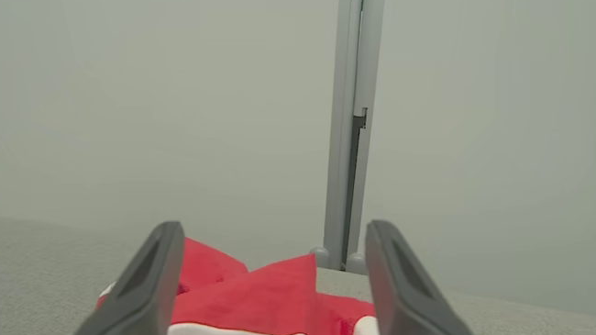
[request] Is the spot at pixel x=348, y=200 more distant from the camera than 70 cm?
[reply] Yes
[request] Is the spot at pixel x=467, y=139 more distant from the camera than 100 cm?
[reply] No
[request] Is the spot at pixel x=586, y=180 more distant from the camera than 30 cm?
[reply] Yes
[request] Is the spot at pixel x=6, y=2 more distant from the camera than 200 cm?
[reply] No
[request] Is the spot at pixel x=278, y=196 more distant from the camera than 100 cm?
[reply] No
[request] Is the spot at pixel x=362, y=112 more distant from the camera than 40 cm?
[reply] Yes
